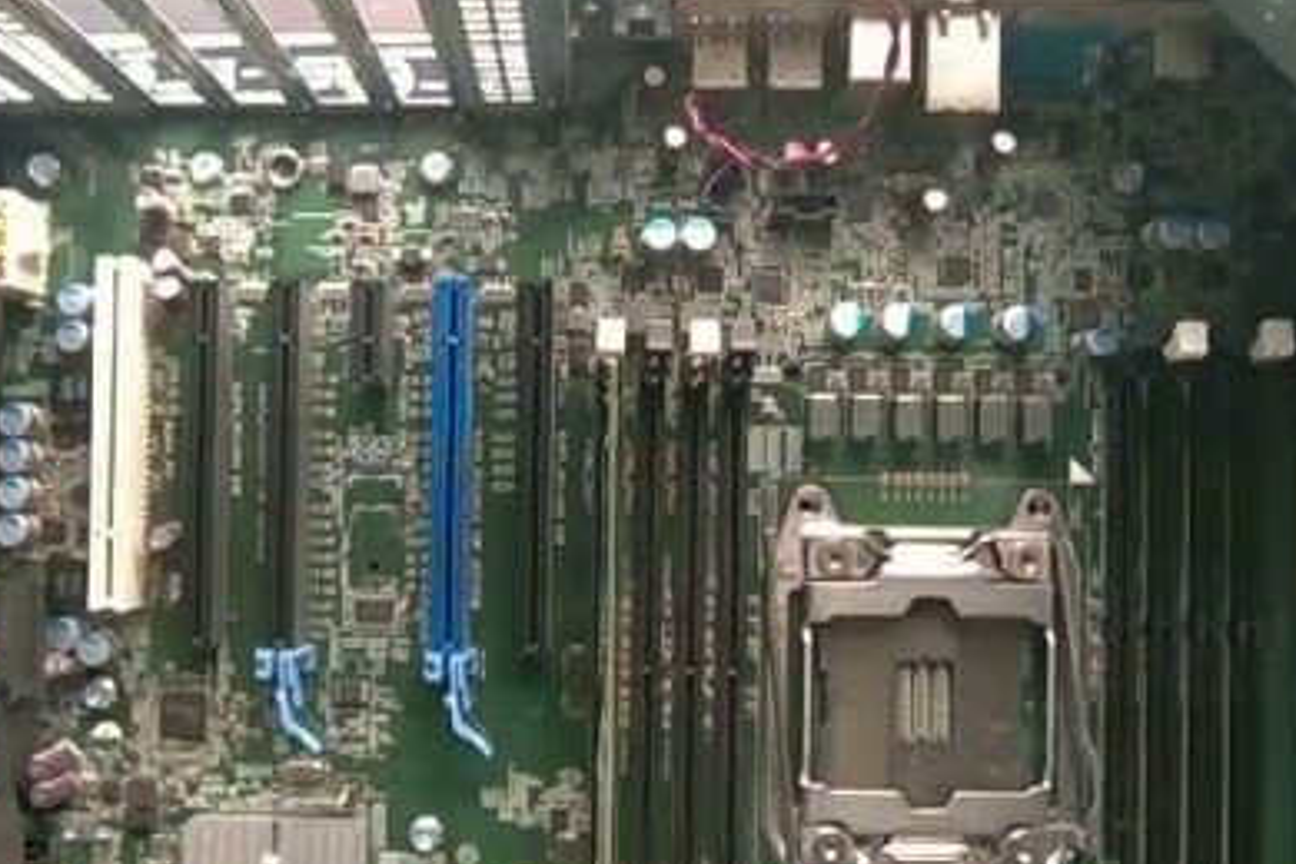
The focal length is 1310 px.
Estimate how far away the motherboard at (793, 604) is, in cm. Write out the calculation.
True size ≈ 30.9 cm
Edge pixels: (55, 610), (1294, 600)
Size in the image = √((1294 − 55)² + (610 − 600)²) = 1239 px
Distance = focal length × true size / size in the image = 1310 × 30.9 / 1239 = 32.7 cm
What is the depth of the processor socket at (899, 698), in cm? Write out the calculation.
True size ≈ 7.6 cm
Edge pixels: (769, 697), (1078, 701)
Size in the image = √((1078 − 769)² + (701 − 697)²) = 309 px
Distance = focal length × true size / size in the image = 1310 × 7.6 / 309 = 32.2 cm
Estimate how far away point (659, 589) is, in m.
0.33
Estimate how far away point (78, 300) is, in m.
0.33
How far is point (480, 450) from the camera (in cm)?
33.0
